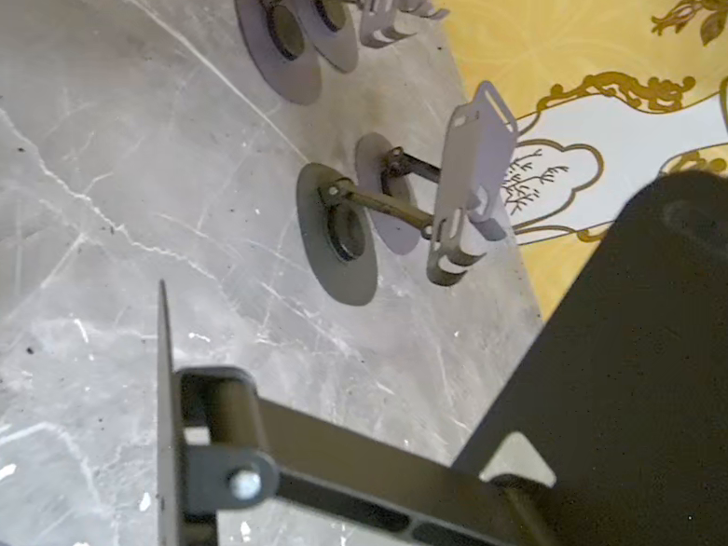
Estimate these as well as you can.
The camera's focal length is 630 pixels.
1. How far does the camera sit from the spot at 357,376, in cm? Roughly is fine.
Maybe 36 centimeters.
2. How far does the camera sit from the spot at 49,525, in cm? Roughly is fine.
Maybe 17 centimeters.
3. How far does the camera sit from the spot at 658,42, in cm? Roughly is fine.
Maybe 69 centimeters.
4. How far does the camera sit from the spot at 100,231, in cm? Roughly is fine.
Maybe 22 centimeters.
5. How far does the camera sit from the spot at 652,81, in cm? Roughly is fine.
Maybe 70 centimeters.
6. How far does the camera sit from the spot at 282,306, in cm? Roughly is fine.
Maybe 32 centimeters.
